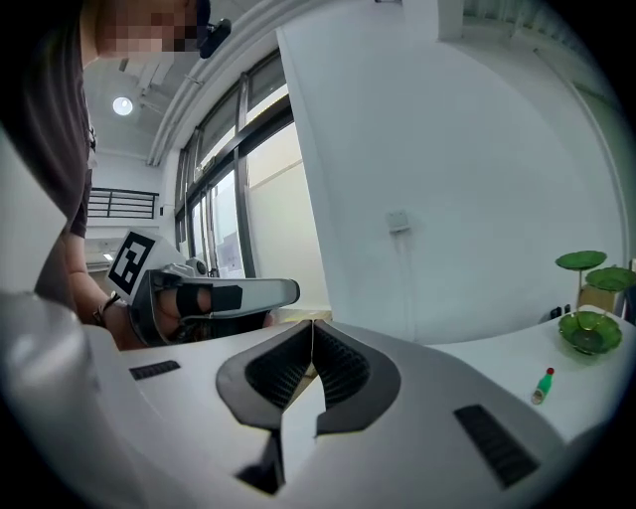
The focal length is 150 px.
How far back from the lens is the surface at (240, 259)? No need to be exact. Answer in a sentence. Answer: Looking through the camera, the surface at (240, 259) is about 1.6 m away.
Who is nearer to the camera, the surface at (298, 274) or the surface at (201, 152)? Answer in a sentence. Answer: Between the surface at (298, 274) and the surface at (201, 152), the one closer to the camera is the surface at (298, 274).
Under 1 m from the camera, the surface at (249, 188)? Answer: no
Please tell me the depth of the surface at (273, 201) as seen from the camera. No need to be exact. Answer in a sentence. Answer: From the viewpoint of this photo, the surface at (273, 201) is 1.3 m away.
Camera-to-surface at (284, 205) range? No need to be exact. Answer in a sentence. Answer: The depth of the surface at (284, 205) is 1.3 m.
What's the range from the camera to the surface at (281, 256)? No need to be exact. Answer in a sentence. Answer: The distance from the camera to the surface at (281, 256) is 1.3 m.
